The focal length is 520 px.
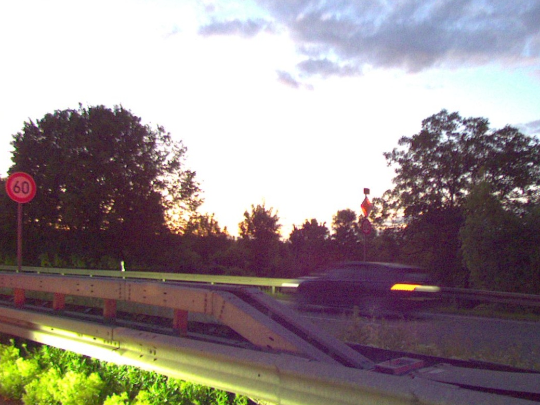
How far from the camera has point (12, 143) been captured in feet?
132

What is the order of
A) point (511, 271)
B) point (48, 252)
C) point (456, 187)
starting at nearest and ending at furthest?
point (511, 271), point (456, 187), point (48, 252)

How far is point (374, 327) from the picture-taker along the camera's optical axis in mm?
11252

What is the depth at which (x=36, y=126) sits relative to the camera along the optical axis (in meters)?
39.6

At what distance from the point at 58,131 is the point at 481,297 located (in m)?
33.0

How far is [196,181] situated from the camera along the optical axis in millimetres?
39202

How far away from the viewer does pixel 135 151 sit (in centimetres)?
3938

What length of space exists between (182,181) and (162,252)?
225 inches

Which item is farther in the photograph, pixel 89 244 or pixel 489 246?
pixel 89 244

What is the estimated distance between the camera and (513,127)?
32495mm

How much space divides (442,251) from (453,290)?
2030 cm

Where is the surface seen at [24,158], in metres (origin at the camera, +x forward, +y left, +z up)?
(39.94, 18.04, 3.05)

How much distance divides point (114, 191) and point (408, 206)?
66.8 feet

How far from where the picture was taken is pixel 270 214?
4206cm

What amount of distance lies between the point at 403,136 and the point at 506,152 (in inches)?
271

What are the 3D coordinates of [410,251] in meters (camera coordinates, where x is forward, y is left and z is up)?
(35.80, -9.91, -3.36)

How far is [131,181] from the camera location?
111 ft

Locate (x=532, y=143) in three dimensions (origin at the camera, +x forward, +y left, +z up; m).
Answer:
(34.13, -17.71, 3.83)

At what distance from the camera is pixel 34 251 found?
146 ft

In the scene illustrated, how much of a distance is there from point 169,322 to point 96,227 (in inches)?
1080

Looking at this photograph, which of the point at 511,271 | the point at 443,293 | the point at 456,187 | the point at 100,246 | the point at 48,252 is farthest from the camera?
the point at 48,252

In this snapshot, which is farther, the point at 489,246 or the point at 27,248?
the point at 27,248

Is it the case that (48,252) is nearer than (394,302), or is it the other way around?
(394,302)
